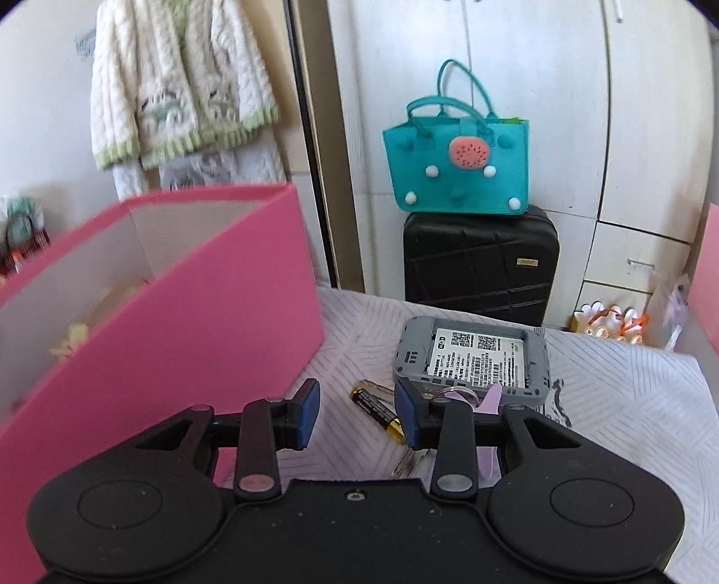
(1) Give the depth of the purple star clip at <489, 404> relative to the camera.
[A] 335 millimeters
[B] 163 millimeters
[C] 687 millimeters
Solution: [B] 163 millimeters
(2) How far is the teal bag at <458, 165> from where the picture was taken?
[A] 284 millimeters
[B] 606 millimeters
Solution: [B] 606 millimeters
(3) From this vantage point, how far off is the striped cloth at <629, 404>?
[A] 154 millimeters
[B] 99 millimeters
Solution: [A] 154 millimeters
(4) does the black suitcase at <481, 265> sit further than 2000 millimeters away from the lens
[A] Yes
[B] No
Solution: [B] No
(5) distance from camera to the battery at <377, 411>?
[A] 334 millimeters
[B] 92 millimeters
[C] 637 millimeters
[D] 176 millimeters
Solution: [D] 176 millimeters
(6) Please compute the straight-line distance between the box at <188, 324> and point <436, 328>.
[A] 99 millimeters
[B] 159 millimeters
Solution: [B] 159 millimeters
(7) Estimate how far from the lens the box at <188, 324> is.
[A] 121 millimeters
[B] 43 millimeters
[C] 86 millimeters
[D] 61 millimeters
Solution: [A] 121 millimeters
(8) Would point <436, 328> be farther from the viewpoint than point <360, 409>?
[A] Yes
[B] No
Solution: [A] Yes
